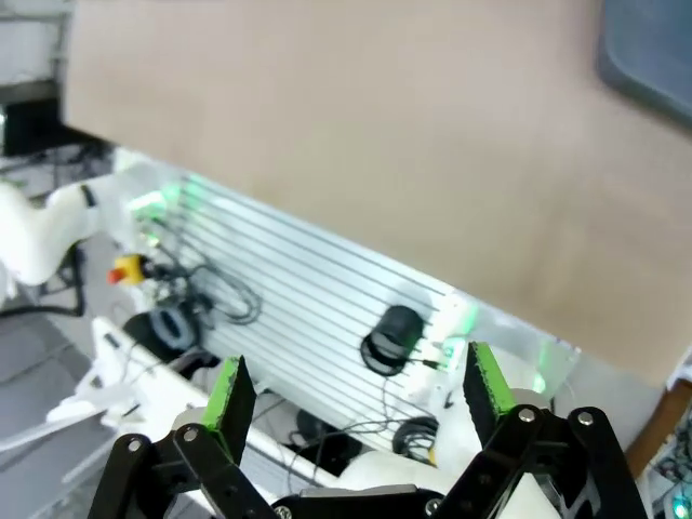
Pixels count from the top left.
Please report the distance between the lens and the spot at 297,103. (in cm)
The camera is 46 cm from the spot at 297,103.
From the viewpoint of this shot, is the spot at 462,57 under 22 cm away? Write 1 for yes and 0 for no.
0
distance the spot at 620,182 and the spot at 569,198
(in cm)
Around 6 cm.
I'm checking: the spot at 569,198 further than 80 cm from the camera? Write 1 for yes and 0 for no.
0
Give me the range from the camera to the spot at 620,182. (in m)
It's about 0.34 m away.
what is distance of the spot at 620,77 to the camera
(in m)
About 0.28 m from the camera.
